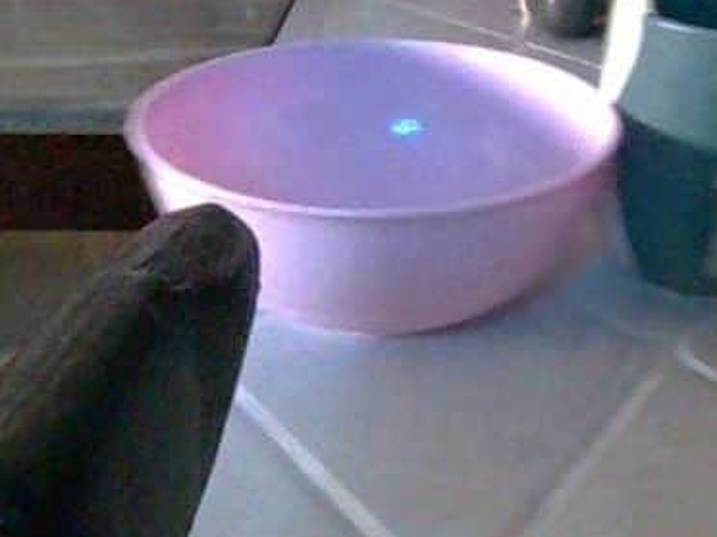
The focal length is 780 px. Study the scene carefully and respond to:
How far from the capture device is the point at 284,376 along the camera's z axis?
0.758 ft

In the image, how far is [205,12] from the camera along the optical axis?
1.838 feet

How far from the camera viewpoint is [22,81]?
17.62 inches

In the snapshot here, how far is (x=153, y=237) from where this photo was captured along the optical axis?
8.9cm

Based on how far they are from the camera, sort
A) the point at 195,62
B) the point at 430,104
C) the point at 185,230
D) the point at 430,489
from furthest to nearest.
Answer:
the point at 195,62 → the point at 430,104 → the point at 430,489 → the point at 185,230

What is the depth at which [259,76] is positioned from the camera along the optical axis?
28.5cm

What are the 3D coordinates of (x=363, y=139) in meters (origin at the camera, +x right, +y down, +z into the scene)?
(0.002, -0.049, 0.292)

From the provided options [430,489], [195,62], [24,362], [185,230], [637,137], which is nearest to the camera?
[24,362]

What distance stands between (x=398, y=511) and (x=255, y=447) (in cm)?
4.3

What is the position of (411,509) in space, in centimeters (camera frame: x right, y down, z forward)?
(1.3, 5.6, 18.8)

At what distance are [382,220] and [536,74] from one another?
130 millimetres

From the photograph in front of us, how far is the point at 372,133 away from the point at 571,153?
3.09 inches

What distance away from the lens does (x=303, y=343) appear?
0.242m

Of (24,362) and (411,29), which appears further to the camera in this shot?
(411,29)

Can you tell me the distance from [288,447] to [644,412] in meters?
0.095

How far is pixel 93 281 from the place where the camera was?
7.8 cm

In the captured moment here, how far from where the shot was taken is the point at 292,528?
0.187m

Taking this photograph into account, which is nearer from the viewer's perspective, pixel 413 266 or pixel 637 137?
pixel 413 266

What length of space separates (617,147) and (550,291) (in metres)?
0.055

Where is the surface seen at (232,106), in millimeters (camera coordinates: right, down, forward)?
(-43, -57, 275)

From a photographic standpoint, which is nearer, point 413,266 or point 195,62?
point 413,266

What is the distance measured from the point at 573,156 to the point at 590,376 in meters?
0.073

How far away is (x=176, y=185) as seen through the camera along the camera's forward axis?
0.679 ft
